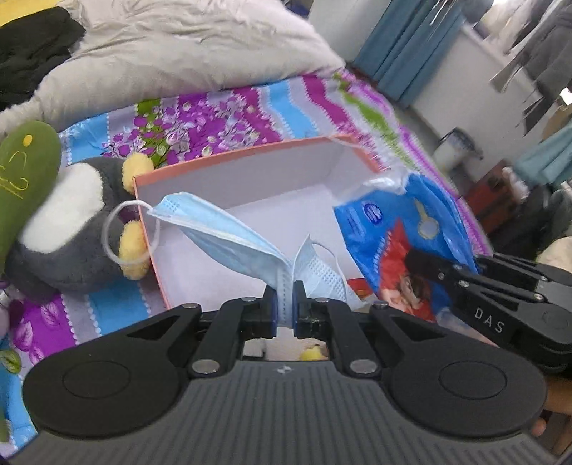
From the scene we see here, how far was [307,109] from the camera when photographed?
1.836 ft

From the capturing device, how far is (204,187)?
0.309 meters

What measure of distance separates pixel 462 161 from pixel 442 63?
0.818 m

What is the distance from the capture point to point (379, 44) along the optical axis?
1747 mm

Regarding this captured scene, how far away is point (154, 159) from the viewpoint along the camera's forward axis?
36.9 centimetres

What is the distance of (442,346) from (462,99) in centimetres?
224.6

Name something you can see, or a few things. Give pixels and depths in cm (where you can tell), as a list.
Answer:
- green plush (25, 172)
- striped floral bedspread (232, 107): 46.7 cm
- light blue face mask (229, 233): 13.7 cm

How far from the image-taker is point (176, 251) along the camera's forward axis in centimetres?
33.0

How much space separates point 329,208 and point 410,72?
6.396 ft

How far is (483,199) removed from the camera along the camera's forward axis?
1.278 meters

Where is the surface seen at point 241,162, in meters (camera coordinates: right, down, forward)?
(-0.053, -0.074, 0.309)

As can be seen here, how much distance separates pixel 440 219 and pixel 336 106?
0.519 meters

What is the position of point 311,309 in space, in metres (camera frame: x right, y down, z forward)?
(0.010, 0.034, 0.105)

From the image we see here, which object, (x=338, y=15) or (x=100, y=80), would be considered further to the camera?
(x=338, y=15)

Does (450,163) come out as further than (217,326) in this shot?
Yes

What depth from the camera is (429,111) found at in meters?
1.859

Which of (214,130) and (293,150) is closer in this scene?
(293,150)

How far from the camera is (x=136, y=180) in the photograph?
23.6cm
